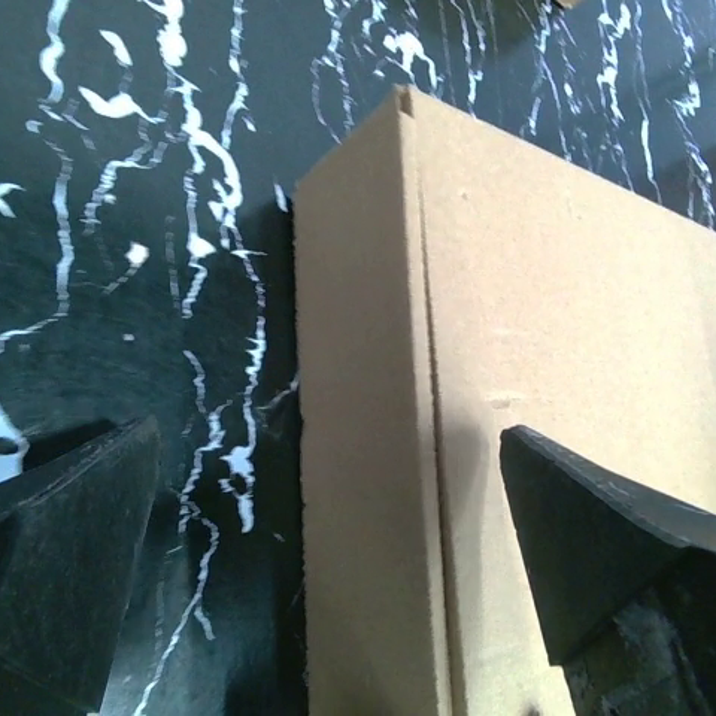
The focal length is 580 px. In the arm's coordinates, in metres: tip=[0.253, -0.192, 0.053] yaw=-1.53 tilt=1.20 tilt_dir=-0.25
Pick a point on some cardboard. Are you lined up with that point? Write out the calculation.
Cardboard: pixel (488, 290)
Going straight down, the gripper lands at: (246, 451)
Gap right in the picture ≈ 0.043 m
Gap up in the picture ≈ 0.044 m
Picture right, in the arm's axes = (cos(yaw), sin(yaw)) = (cos(-1.53), sin(-1.53)) = (0.041, -0.999)
Picture up, in the arm's axes = (-sin(yaw), cos(yaw)) = (0.999, 0.041)
Move = gap right × picture right + gap up × picture up = 0.043 × (0.041, -0.999) + 0.044 × (0.999, 0.041) = (0.046, -0.041) m
New position = tip + move = (0.253, -0.192) + (0.046, -0.041) = (0.299, -0.233) m
Distance to move = √(0.046² + (-0.041)²) = 0.062 m
Lined up (within 0.02 m)? 0.062 ≥ 0.02, so no
